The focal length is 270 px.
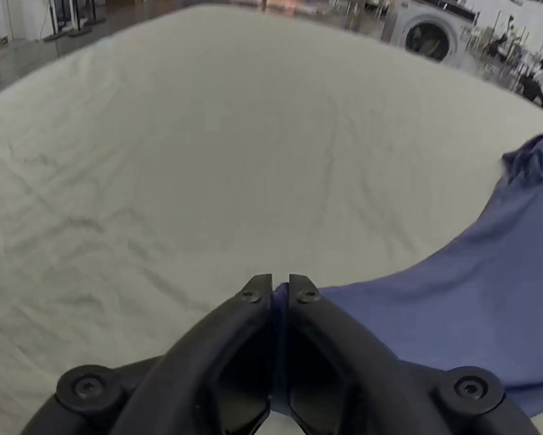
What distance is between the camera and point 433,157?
328mm

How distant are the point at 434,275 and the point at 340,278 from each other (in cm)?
7.6

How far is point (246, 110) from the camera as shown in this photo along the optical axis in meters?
0.338

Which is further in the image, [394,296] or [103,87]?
[103,87]

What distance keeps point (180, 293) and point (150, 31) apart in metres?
0.678

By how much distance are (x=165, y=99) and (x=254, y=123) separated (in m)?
0.139

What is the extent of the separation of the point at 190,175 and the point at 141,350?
0.166m

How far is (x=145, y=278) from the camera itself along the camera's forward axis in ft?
0.617

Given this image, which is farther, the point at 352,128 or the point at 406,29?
the point at 406,29

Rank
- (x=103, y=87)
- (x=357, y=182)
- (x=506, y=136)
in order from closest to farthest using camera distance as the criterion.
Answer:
(x=357, y=182) < (x=103, y=87) < (x=506, y=136)

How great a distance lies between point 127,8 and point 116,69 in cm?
481.2

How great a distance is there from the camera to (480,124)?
16.94 inches

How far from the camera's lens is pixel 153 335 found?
165 mm

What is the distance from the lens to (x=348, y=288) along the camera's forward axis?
7.77 inches

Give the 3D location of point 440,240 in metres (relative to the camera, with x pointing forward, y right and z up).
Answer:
(0.243, 0.174, -0.031)

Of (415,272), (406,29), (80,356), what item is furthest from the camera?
(406,29)

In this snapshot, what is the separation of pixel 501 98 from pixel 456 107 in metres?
0.401

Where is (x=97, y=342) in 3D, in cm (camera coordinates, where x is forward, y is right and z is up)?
(15.2, -11.9, -9.3)

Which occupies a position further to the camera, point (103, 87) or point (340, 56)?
point (340, 56)

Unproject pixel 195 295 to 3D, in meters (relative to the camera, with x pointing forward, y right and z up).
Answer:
(0.189, -0.055, -0.059)

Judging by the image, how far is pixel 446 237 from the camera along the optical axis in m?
0.246

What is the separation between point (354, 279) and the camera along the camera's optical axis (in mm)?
212

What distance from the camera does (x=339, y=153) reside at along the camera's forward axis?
0.305m
